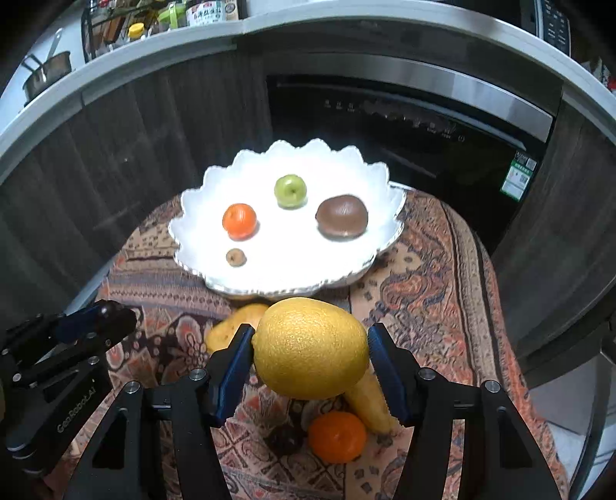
(1) If the arm must stay on the far side of the small orange fruit near 239,221 from the brown fruit near 341,215, which side of the small orange fruit near 239,221 should it be on, left or right?
Solution: left
(2) A rangefinder aimed at the dark little fruit near 285,439 accidentally measured the brown fruit near 341,215 instead. Is the resulting reading for the dark little fruit near 285,439 too low or too high?
Solution: too high
(3) If the small orange fruit near 239,221 and the brown fruit near 341,215 were swept rightward together in the camera's view, which of the brown fruit near 341,215 or the small orange fruit near 239,221 would be at the back, liable to be bumped from behind?
Solution: the small orange fruit
(4) If a lid made to fit the brown fruit near 341,215 were put over the dark little fruit near 285,439, would it be too small?
Solution: no
